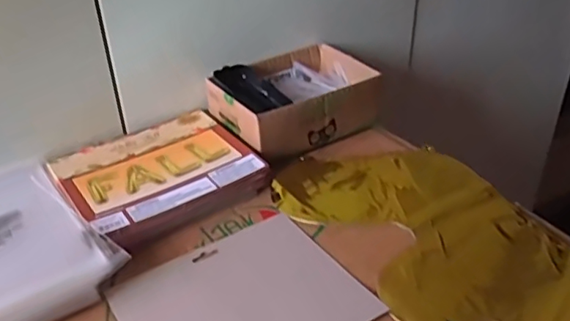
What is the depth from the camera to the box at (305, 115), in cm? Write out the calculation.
Edges: (219, 121), (380, 72)
Actual size across the view ≈ 21.6 cm
Size in the image = √((380 − 219)² + (121 − 72)²) = 168 px
Focal length ≈ 570 px
Distance from the camera = focal length × actual size / size in the image = 570 × 21.6 / 168 = 73.3 cm
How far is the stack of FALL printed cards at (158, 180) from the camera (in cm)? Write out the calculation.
Edges: (74, 210), (237, 139)
Actual size across the view ≈ 19.9 cm
Size in the image = √((237 − 74)² + (210 − 139)²) = 178 px
Distance from the camera = focal length × actual size / size in the image = 570 × 19.9 / 178 = 63.7 cm
